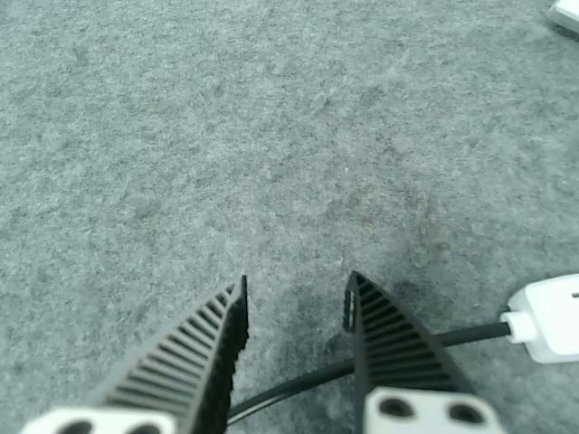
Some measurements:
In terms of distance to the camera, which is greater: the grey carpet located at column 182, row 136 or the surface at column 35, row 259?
the grey carpet located at column 182, row 136

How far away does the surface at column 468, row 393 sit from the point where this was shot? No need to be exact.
83 millimeters

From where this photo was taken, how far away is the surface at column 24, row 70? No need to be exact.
285 millimeters

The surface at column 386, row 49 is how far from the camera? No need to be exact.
266 millimeters

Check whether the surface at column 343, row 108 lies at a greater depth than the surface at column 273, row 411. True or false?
true

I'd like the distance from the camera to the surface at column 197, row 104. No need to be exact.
254 millimeters

